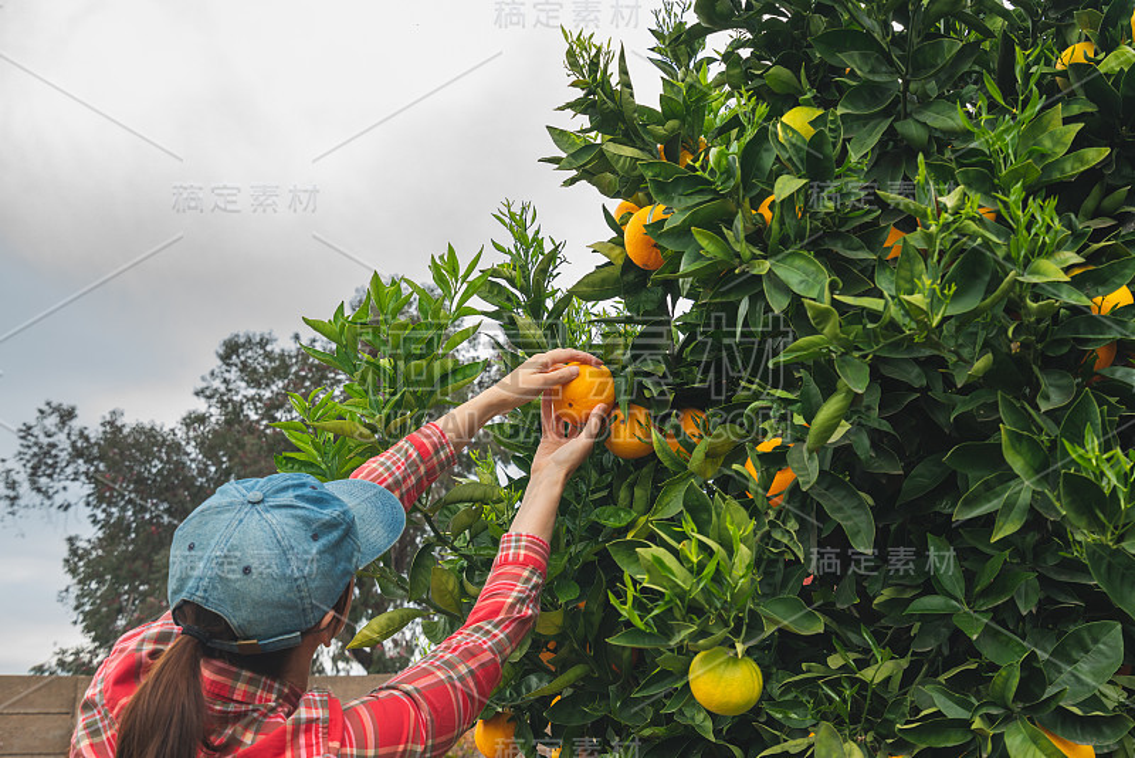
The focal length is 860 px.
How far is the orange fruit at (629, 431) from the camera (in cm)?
108.2
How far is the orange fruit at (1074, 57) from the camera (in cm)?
100.7
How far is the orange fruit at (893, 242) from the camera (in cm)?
97.6
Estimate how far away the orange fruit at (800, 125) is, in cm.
96.0
